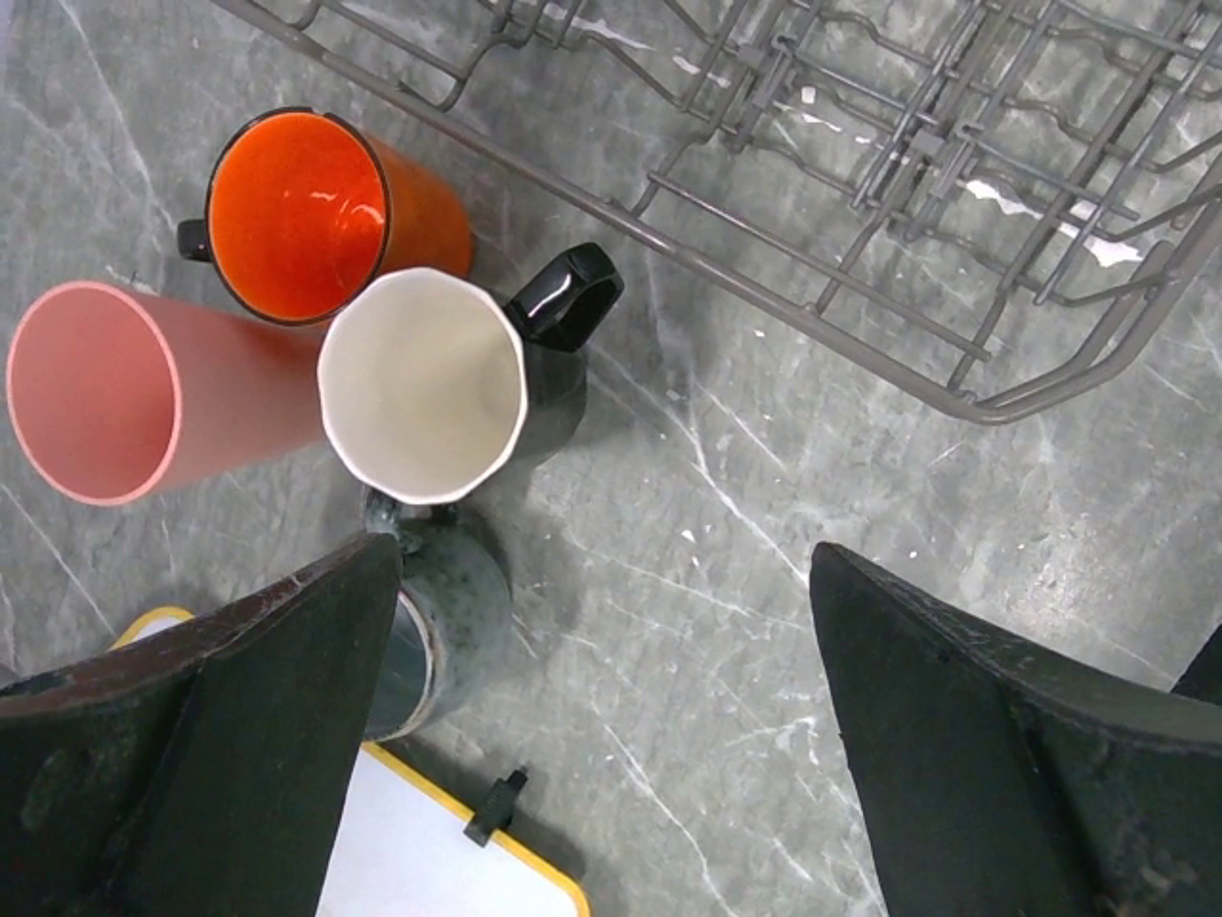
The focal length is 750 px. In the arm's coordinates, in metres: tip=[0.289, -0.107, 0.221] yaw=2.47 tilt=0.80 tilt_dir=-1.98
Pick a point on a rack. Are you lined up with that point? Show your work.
Rack: at (965, 191)
Spot straight below the gripper: (739, 458)
Offset right in the image ≈ 0.093 m
Offset up in the image ≈ 0.115 m
Image right, in the arm's axes = (cos(yaw), sin(yaw)) = (cos(2.47), sin(2.47)) = (-0.783, 0.622)
Image up, in the arm's axes = (-sin(yaw), cos(yaw)) = (-0.622, -0.783)
Move = offset right × image right + offset up × image up = 0.093 × (-0.783, 0.622) + 0.115 × (-0.622, -0.783) = (-0.144, -0.032) m
New position = tip + move = (0.289, -0.107) + (-0.144, -0.032) = (0.145, -0.139) m
Length of the move = √((-0.144)² + (-0.032)²) = 0.148 m
Lined up (within 0.02 m)? 0.148 ≥ 0.02, so no
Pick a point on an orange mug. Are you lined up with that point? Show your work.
Orange mug: at (316, 209)
Spot straight below the gripper: (739, 458)
Offset right in the image ≈ -0.199 m
Offset up in the image ≈ 0.120 m
Image right, in the arm's axes = (cos(yaw), sin(yaw)) = (cos(2.47), sin(2.47)) = (-0.783, 0.622)
Image up, in the arm's axes = (-sin(yaw), cos(yaw)) = (-0.622, -0.783)
Move = offset right × image right + offset up × image up = -0.199 × (-0.783, 0.622) + 0.120 × (-0.622, -0.783) = (0.081, -0.218) m
New position = tip + move = (0.289, -0.107) + (0.081, -0.218) = (0.370, -0.325) m
Length of the move = √(0.081² + (-0.218)²) = 0.233 m
Lined up (within 0.02 m)? 0.233 ≥ 0.02, so no
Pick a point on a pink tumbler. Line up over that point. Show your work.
Pink tumbler: at (142, 392)
Spot straight below the gripper: (739, 458)
Offset right in the image ≈ -0.262 m
Offset up in the image ≈ 0.033 m
Image right, in the arm's axes = (cos(yaw), sin(yaw)) = (cos(2.47), sin(2.47)) = (-0.783, 0.622)
Image up, in the arm's axes = (-sin(yaw), cos(yaw)) = (-0.622, -0.783)
Move = offset right × image right + offset up × image up = -0.262 × (-0.783, 0.622) + 0.033 × (-0.622, -0.783) = (0.185, -0.189) m
New position = tip + move = (0.289, -0.107) + (0.185, -0.189) = (0.474, -0.296) m
Length of the move = √(0.185² + (-0.189)²) = 0.264 m
Already lined up (within 0.02 m)? 0.264 ≥ 0.02, so no
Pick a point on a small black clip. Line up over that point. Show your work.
Small black clip: at (493, 812)
Spot straight below the gripper: (739, 458)
Offset right in the image ≈ -0.117 m
Offset up in the image ≈ -0.177 m
Image right, in the arm's axes = (cos(yaw), sin(yaw)) = (cos(2.47), sin(2.47)) = (-0.783, 0.622)
Image up, in the arm's axes = (-sin(yaw), cos(yaw)) = (-0.622, -0.783)
Move = offset right × image right + offset up × image up = -0.117 × (-0.783, 0.622) + (-0.177) × (-0.622, -0.783) = (0.202, 0.066) m
New position = tip + move = (0.289, -0.107) + (0.202, 0.066) = (0.491, -0.041) m
Length of the move = √(0.202² + 0.066²) = 0.213 m
Already lined up (within 0.02 m)? 0.213 ≥ 0.02, so no
